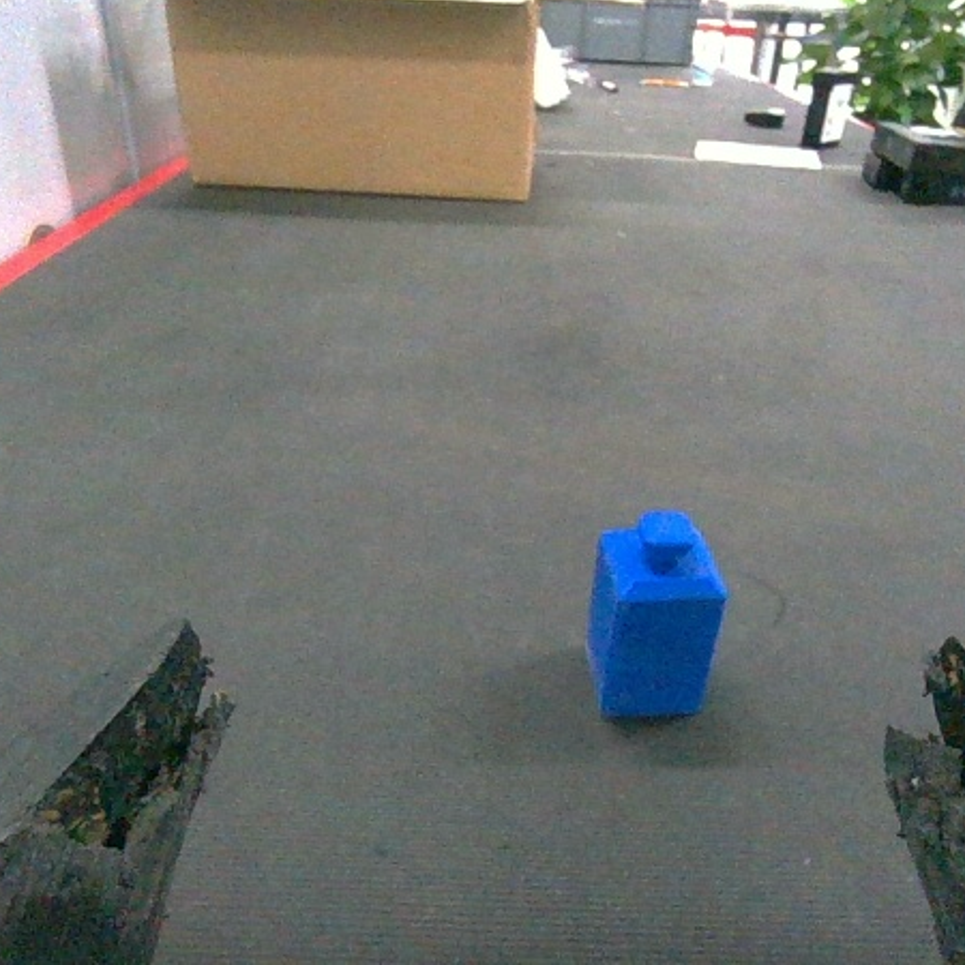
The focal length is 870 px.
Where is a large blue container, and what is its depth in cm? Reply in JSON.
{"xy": [661, 595], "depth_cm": 34.7}
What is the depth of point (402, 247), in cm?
97.2
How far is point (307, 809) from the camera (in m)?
0.339
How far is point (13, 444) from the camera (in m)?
0.571
